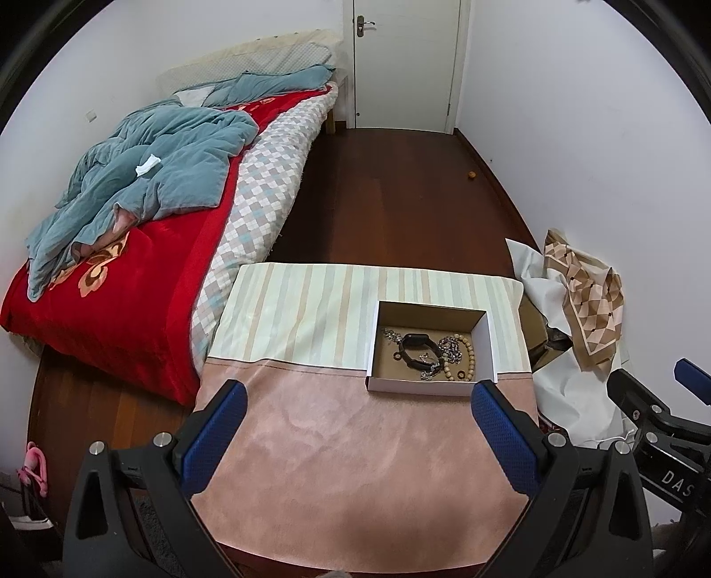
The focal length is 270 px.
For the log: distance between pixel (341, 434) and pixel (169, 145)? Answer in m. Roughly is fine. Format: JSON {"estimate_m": 1.01}
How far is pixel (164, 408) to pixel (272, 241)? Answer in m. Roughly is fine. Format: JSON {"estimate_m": 0.74}
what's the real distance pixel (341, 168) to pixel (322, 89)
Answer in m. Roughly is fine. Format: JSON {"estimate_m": 0.56}
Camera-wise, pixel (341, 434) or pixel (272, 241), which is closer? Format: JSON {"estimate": "pixel (341, 434)"}
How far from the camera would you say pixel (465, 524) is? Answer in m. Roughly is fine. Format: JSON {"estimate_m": 0.27}
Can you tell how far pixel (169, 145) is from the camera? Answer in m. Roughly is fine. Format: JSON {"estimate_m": 0.66}
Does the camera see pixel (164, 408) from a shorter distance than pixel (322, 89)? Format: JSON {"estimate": true}
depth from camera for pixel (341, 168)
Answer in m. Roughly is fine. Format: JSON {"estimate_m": 1.58}
